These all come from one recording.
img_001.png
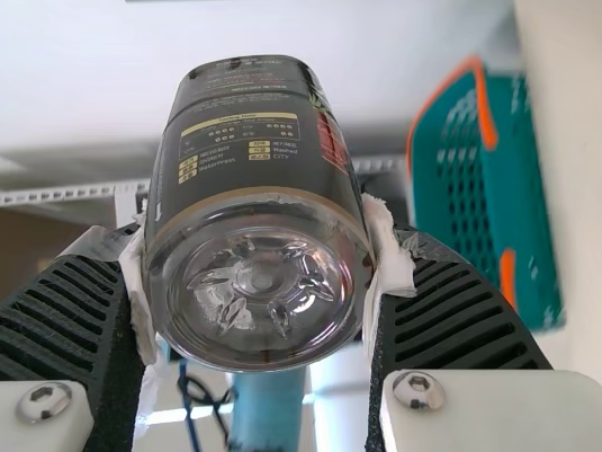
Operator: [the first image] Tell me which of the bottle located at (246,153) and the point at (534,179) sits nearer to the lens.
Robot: the bottle located at (246,153)
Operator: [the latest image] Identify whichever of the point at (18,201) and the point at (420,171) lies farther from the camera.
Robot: the point at (18,201)
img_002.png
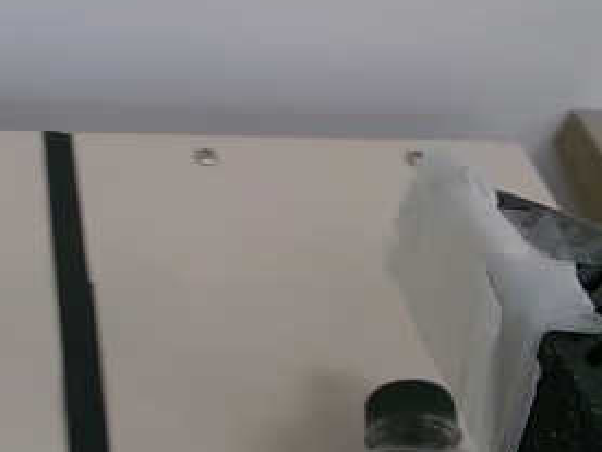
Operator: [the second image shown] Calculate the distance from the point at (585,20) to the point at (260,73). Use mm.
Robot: 222 mm
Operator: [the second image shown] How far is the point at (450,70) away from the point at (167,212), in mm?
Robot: 238 mm
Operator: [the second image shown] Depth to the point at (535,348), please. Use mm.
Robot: 89 mm
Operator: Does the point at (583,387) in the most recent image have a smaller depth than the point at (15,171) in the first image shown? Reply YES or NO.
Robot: YES
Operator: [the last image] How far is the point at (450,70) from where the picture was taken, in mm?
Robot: 598 mm
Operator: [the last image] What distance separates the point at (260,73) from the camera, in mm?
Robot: 557 mm
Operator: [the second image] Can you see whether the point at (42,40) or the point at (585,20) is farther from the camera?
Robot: the point at (585,20)
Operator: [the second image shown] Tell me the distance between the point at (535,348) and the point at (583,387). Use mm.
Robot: 8 mm
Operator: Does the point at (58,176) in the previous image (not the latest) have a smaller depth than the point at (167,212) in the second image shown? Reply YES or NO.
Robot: NO
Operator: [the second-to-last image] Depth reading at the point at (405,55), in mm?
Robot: 783 mm
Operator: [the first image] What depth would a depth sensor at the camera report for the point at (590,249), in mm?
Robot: 452 mm
